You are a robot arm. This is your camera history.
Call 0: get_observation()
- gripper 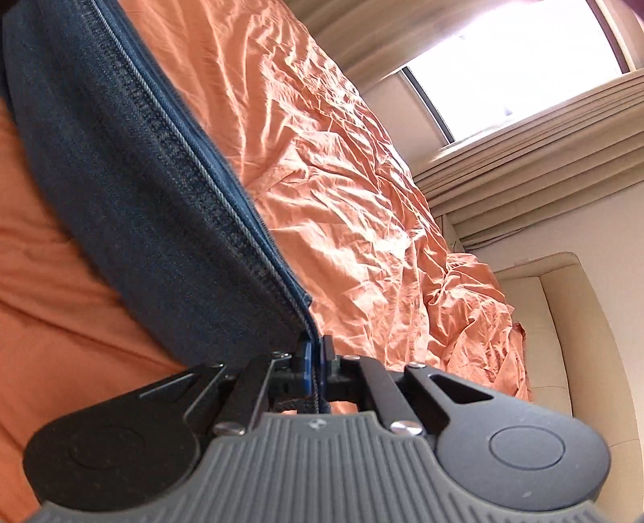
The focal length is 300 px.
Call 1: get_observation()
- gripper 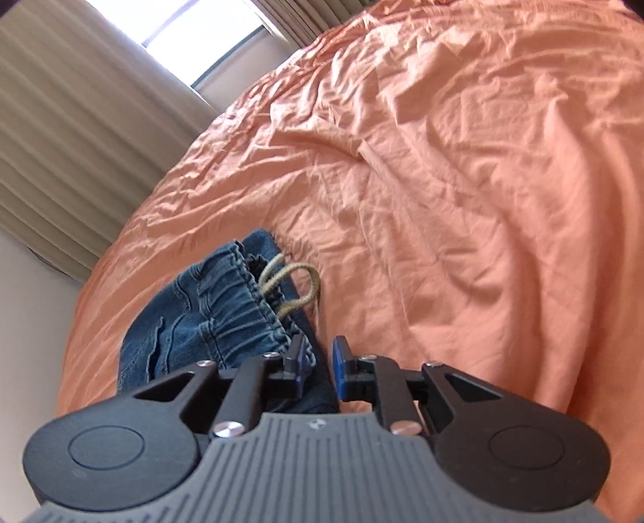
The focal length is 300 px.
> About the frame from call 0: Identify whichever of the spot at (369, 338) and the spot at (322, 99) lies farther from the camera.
the spot at (322, 99)
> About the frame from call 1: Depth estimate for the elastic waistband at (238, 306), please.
25 cm
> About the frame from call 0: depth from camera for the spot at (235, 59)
48 cm
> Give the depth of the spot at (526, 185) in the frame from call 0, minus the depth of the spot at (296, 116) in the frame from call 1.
96 cm
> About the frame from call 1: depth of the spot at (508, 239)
16 cm
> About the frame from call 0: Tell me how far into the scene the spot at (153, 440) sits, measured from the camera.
5 cm
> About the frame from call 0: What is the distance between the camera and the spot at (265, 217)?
43 cm
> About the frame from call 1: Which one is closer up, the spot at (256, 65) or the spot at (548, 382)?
the spot at (548, 382)
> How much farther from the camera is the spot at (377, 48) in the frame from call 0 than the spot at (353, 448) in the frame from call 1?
122 cm
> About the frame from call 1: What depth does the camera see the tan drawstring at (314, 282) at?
25 cm
